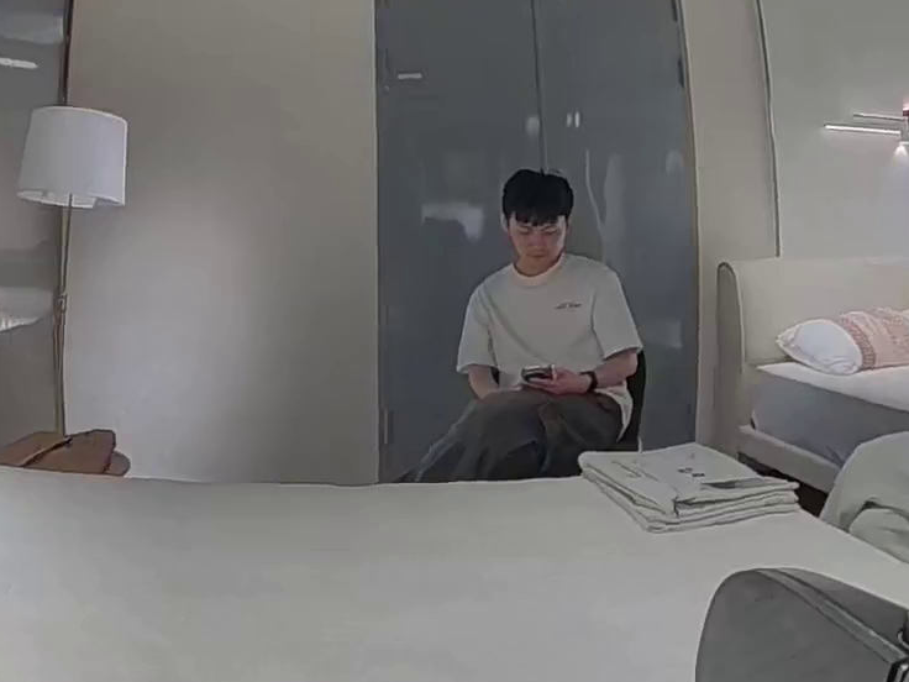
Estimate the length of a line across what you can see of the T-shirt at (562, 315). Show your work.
True size ≈ 49.3 cm
Edge pixels: (460, 338), (625, 301)
Size in the image = √((625 − 460)² + (338 − 301)²) = 169 px
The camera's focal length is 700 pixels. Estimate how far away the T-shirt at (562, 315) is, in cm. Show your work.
Distance from the camera = focal length × true size ÷ size in the image = 700 × 49.3 ÷ 169 = 204.2 cm
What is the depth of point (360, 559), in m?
0.942
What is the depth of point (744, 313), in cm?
265.6
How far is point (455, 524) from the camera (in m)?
1.073
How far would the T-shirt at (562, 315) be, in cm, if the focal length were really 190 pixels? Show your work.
Distance from the camera = focal length × true size ÷ size in the image = 190 × 49.3 ÷ 169 = 55.4 cm
